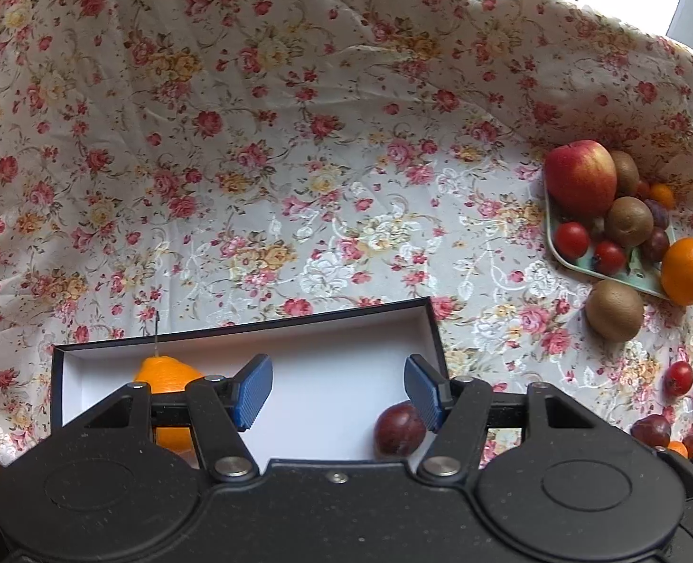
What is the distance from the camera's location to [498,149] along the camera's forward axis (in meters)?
0.324

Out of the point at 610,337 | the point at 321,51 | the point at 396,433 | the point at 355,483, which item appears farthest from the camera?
the point at 321,51

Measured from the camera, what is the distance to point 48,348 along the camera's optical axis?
0.889ft

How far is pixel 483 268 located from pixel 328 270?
13.0 cm

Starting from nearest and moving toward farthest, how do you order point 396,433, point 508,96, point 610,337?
point 396,433 < point 610,337 < point 508,96

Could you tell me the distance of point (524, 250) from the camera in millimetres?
285

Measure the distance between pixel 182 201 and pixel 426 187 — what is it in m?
0.234

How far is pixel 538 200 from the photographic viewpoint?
306mm

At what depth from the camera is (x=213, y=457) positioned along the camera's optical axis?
0.201 ft

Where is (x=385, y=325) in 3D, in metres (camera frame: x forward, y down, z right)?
(0.255, 0.032, 0.028)

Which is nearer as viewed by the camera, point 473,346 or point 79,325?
point 473,346

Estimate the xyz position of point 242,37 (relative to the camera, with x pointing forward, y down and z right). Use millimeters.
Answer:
(239, -206, -87)

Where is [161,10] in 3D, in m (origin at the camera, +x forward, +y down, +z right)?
(0.198, -0.224, -0.151)

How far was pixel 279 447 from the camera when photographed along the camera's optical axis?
0.752ft

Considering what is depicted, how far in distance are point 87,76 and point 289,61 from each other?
18.6cm

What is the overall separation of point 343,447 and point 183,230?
244 mm

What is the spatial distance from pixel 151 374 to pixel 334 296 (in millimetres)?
149

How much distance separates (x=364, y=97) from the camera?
0.974 ft

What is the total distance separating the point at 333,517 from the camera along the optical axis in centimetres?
4.8

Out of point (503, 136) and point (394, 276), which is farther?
point (503, 136)

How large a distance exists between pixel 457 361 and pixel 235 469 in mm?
219

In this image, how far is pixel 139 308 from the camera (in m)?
0.283

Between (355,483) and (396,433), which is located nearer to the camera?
(355,483)
